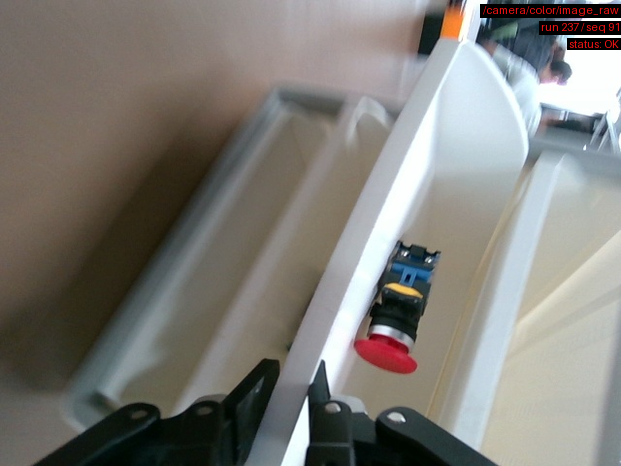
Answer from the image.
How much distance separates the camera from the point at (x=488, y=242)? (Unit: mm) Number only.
291

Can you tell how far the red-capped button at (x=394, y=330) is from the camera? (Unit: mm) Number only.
211

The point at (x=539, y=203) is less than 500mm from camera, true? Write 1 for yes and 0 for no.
1

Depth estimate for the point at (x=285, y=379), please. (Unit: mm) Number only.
135

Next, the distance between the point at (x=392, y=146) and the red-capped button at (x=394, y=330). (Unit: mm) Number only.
101

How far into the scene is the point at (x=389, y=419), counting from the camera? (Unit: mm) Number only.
108

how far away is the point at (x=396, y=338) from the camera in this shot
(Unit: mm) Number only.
209

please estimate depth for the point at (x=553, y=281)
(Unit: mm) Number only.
349

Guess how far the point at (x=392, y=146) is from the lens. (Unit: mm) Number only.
177

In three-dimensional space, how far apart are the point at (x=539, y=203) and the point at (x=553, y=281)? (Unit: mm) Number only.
150

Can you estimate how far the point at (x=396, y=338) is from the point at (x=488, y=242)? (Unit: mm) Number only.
132

